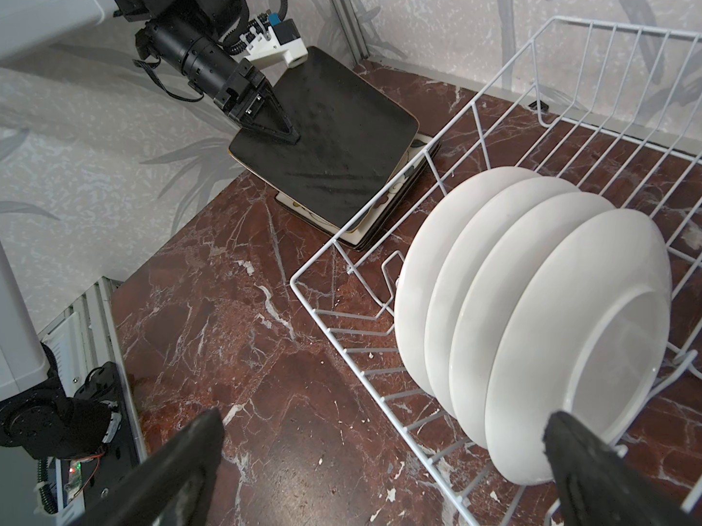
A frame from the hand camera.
Relative to the round plate at pixel 585,334, which way is the larger white plate at pixel 441,229 in the photo: right or left?
[A] left [B] right
[A]
in the picture, is the round plate at pixel 585,334 down or up relative to the larger white plate at pixel 441,229?
[A] up [B] down
[B]
Would the gripper's fingertips stop short of the round plate at pixel 585,334 on a forward move of 0.04m?
[A] No [B] Yes
[B]
